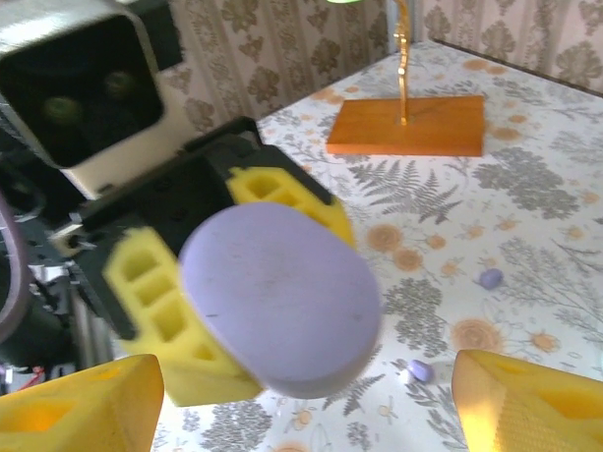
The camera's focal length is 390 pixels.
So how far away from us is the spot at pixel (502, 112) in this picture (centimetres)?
Seen from the camera, the spot at pixel (502, 112) lies at a depth of 54.9 cm.
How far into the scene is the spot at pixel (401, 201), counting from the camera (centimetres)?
The z-distance from the camera to the spot at pixel (401, 201) is 47.4 cm.
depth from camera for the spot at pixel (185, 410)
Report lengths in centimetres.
The distance from the camera to the spot at pixel (185, 410) comes out to 35.6 cm.
